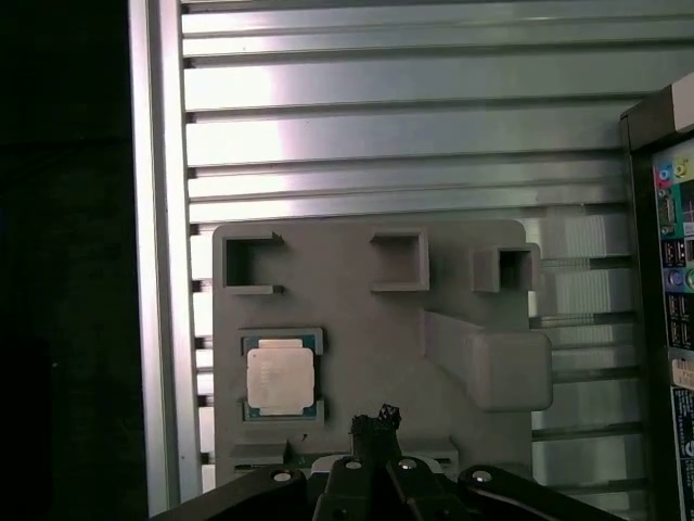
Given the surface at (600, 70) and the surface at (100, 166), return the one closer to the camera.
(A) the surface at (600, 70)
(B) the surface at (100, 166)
(A)
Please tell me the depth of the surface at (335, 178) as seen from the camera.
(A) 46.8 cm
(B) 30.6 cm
(B)
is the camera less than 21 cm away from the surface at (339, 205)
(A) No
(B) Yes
(A)
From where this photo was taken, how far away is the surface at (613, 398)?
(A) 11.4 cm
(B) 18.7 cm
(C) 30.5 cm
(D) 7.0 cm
(C)
